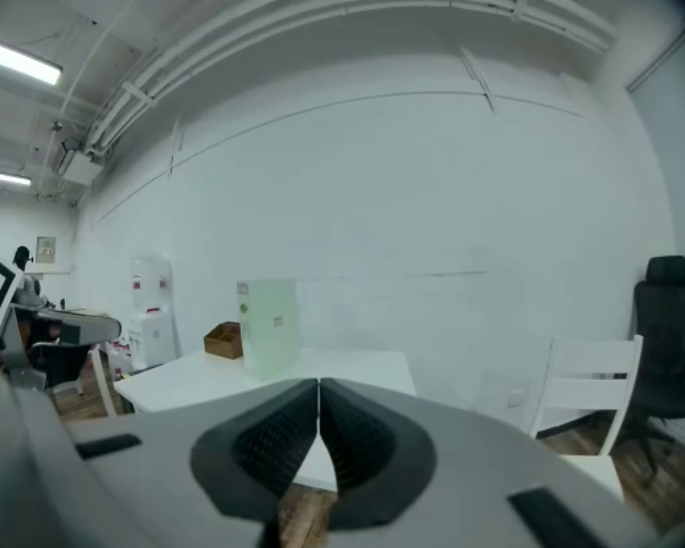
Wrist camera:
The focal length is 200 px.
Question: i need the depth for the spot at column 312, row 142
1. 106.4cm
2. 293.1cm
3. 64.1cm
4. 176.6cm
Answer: 1

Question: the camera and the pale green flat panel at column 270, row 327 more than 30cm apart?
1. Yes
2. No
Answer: 1

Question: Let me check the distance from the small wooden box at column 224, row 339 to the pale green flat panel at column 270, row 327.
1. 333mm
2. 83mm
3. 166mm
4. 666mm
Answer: 1

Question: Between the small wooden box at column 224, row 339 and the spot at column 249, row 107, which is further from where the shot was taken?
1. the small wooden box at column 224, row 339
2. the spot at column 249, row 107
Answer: 2

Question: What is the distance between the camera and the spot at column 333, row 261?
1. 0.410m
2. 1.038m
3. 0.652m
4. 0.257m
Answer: 2

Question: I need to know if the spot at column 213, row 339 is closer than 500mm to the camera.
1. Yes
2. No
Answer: 2

